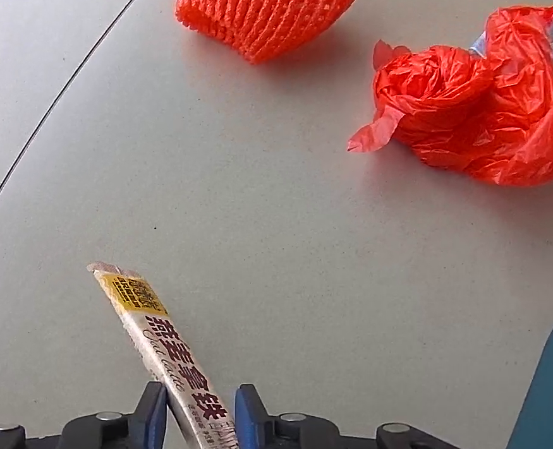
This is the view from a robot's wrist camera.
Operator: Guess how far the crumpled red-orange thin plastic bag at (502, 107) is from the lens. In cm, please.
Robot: Depth: 25.2 cm.
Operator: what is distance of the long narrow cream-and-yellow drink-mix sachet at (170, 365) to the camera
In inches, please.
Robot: Around 5.2 in.
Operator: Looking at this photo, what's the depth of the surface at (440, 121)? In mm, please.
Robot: Roughly 254 mm.
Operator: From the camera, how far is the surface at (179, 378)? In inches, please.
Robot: I'd estimate 5.1 in.
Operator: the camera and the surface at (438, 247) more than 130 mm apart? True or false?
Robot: True
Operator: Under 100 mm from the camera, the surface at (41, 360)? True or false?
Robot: False
